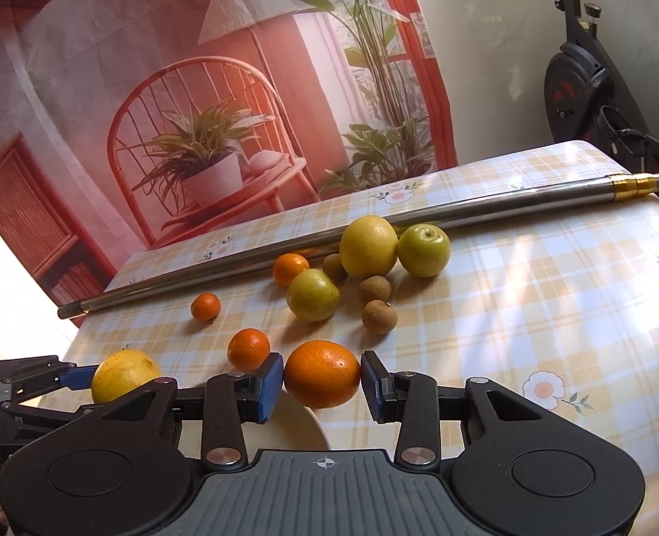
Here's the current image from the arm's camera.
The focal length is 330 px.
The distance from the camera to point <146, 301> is 0.449 meters.
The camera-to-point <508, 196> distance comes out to 0.293 meters.
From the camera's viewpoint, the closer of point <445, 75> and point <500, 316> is point <500, 316>.
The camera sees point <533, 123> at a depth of 1.126 meters.
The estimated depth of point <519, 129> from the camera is 1.158 meters.
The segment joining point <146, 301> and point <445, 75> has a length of 1.250 meters.
